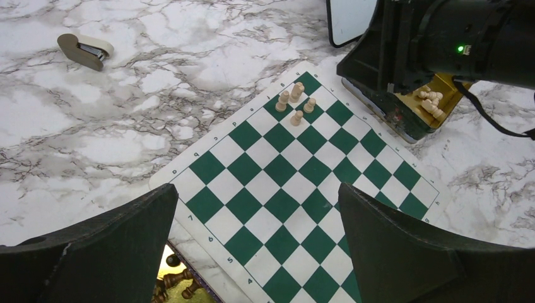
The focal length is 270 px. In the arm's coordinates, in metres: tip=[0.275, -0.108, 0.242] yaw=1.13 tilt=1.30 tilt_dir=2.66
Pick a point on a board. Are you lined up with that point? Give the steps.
Board: at (257, 176)
Spot straight below the gripper: (233, 241)
Error right in the picture ≈ 0.028 m
Error up in the picture ≈ 0.090 m
Picture right, in the arm's axes = (cos(yaw), sin(yaw)) = (cos(1.13), sin(1.13)) = (0.427, 0.904)
Picture up, in the arm's axes = (-sin(yaw), cos(yaw)) = (-0.904, 0.427)
Move = error right · picture right + error up · picture up = 0.028 · (0.427, 0.904) + 0.090 · (-0.904, 0.427) = (-0.069, 0.064) m
Target = tip + move = (0.275, -0.108) + (-0.069, 0.064) = (0.206, -0.044) m
Distance to move = √((-0.069)² + 0.064²) = 0.094 m
Lined up (within 0.02 m)? 0.094 ≥ 0.02, so no
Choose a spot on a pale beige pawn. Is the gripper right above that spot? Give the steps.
Pale beige pawn: at (284, 96)
Spot straight below the gripper: (233, 241)
Error right in the picture ≈ 0.063 m
Error up in the picture ≈ 0.202 m
Picture right, in the arm's axes = (cos(yaw), sin(yaw)) = (cos(1.13), sin(1.13)) = (0.427, 0.904)
Picture up, in the arm's axes = (-sin(yaw), cos(yaw)) = (-0.904, 0.427)
Move = error right · picture right + error up · picture up = 0.063 · (0.427, 0.904) + 0.202 · (-0.904, 0.427) = (-0.156, 0.143) m
Target = tip + move = (0.275, -0.108) + (-0.156, 0.143) = (0.119, 0.035) m
Distance to move = √((-0.156)² + 0.143²) = 0.212 m
Lined up (within 0.02 m)? 0.212 ≥ 0.02, so no
